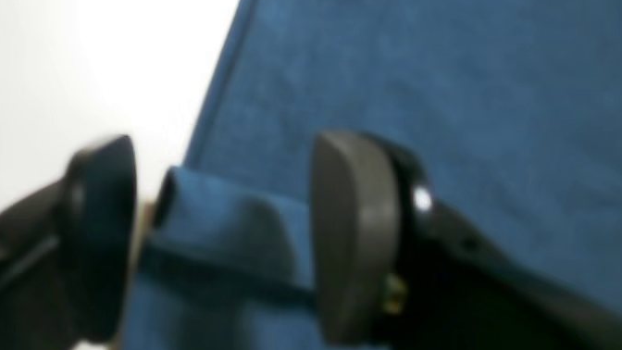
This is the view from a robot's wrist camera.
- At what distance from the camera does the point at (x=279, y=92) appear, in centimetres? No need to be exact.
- 17 cm
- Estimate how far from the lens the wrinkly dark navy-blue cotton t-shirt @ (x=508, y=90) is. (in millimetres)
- 206 mm
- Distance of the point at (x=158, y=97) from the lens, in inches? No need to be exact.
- 6 in
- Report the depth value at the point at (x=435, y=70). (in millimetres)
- 194 mm
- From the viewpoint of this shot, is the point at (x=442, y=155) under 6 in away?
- no
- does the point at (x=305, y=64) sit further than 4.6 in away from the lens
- yes
